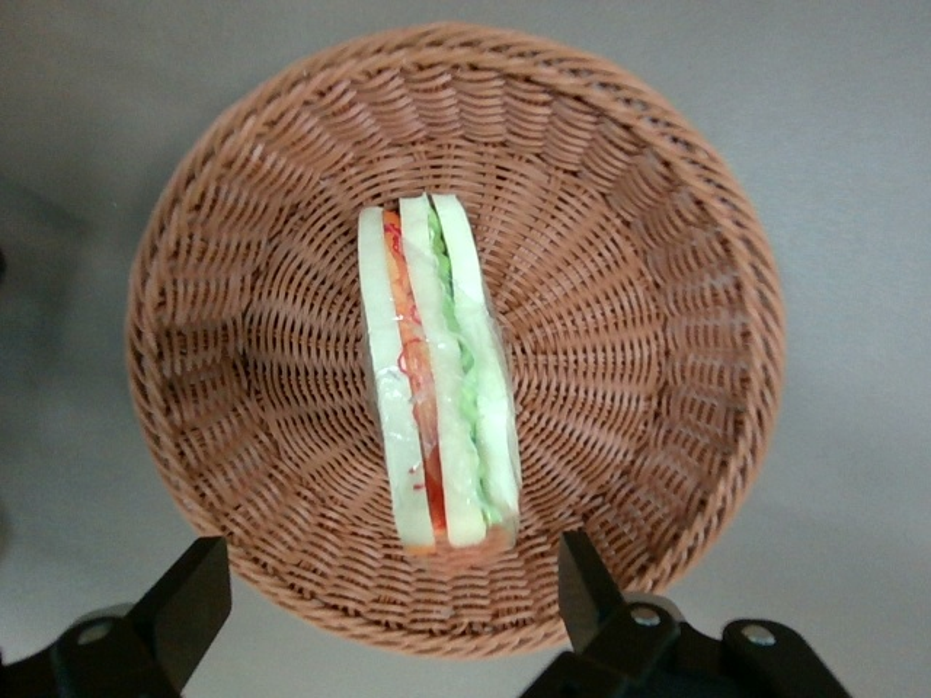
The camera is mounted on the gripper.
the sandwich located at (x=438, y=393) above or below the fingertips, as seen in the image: above
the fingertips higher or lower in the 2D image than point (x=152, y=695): higher
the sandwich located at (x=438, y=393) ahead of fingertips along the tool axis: 4.3 centimeters
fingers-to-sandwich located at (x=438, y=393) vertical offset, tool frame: 3.3 centimeters up
